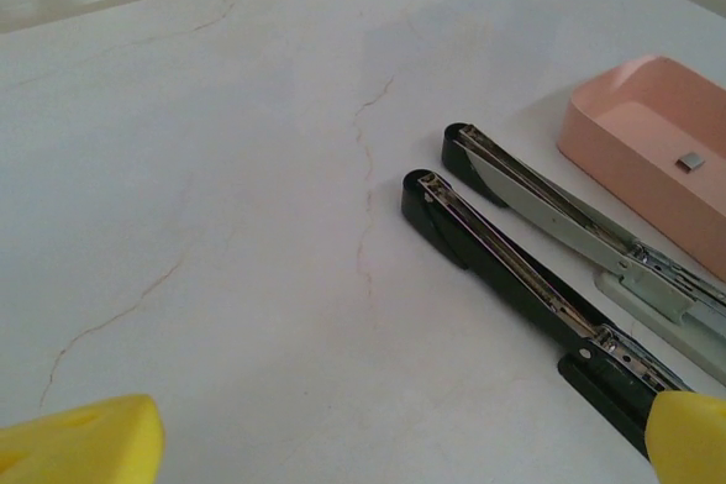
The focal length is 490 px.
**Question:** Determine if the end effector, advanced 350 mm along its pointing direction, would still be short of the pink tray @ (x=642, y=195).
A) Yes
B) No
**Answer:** B)

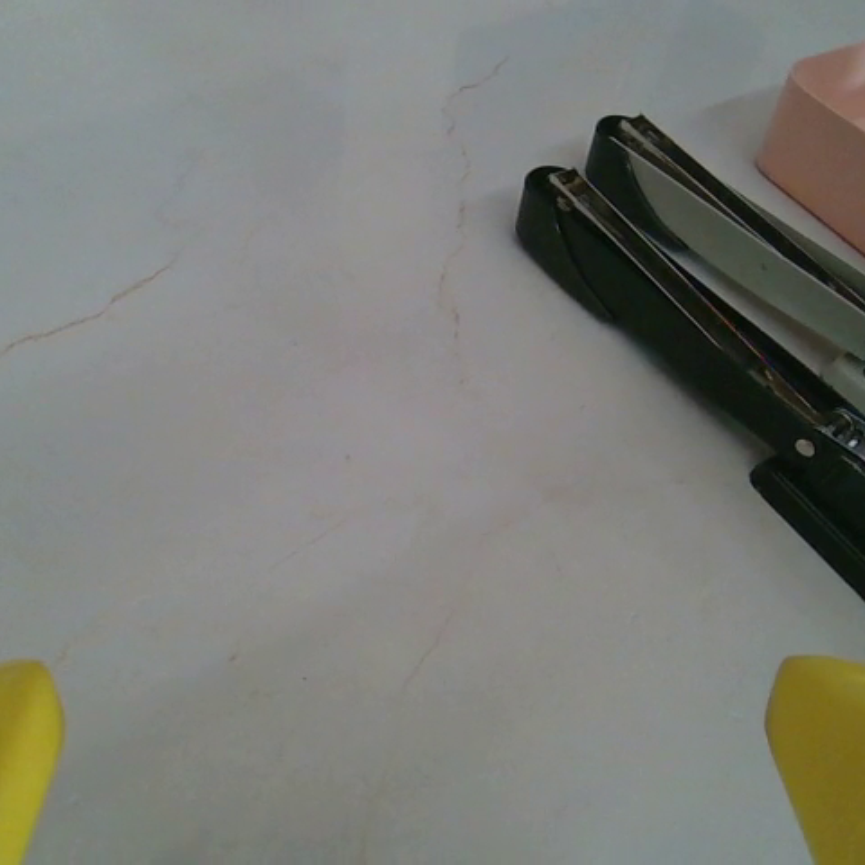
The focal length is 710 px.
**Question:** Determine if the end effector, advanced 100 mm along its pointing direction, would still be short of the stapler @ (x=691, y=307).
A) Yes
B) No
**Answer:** A)

